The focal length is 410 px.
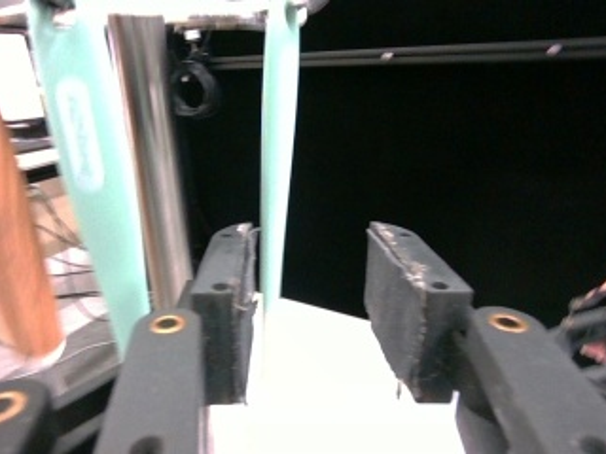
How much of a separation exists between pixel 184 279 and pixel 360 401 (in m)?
0.385

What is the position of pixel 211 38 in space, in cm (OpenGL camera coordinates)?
(-29.0, 59.4, -126.8)

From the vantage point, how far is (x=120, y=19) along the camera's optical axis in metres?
0.123

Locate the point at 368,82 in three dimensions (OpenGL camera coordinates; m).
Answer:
(0.178, 0.399, -1.139)

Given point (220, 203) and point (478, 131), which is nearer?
point (478, 131)

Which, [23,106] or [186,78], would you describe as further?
[23,106]

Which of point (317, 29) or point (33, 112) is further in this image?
point (33, 112)

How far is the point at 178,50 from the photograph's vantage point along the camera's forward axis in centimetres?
123.8

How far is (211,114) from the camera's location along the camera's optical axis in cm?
127.4

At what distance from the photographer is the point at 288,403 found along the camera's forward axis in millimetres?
477

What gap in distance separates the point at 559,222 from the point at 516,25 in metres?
0.486

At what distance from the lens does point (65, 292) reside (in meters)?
1.870

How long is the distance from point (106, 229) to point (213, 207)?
1447 mm

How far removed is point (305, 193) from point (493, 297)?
628 mm

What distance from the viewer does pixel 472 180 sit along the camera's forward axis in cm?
111.4

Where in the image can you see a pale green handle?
(283, 140)

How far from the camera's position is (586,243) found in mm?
1051

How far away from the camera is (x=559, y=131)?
100.2 centimetres
